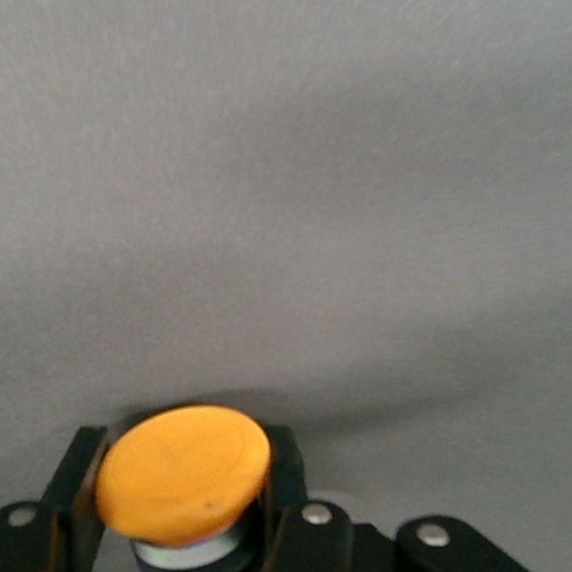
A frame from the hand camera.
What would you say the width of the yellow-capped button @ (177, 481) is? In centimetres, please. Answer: 3.8 cm.
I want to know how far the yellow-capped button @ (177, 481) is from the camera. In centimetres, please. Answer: 14.3 cm.
